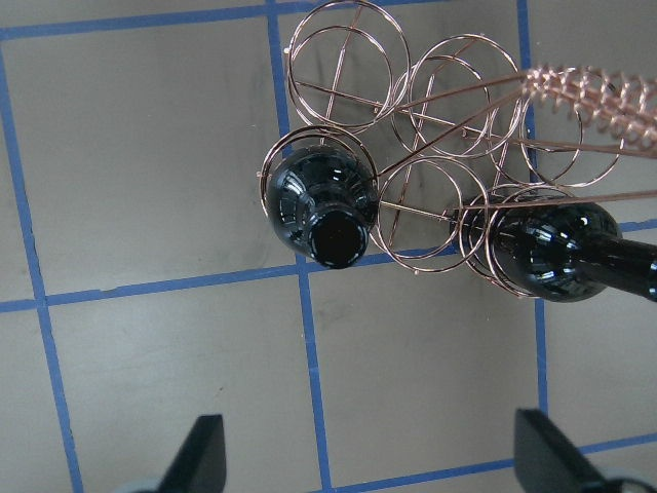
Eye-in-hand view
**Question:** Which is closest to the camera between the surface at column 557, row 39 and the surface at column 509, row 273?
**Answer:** surface at column 509, row 273

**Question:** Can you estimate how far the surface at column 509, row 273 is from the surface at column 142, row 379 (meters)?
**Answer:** 0.351

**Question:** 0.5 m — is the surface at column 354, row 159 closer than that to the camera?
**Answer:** yep

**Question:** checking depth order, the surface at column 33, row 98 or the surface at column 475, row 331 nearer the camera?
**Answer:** surface at column 33, row 98

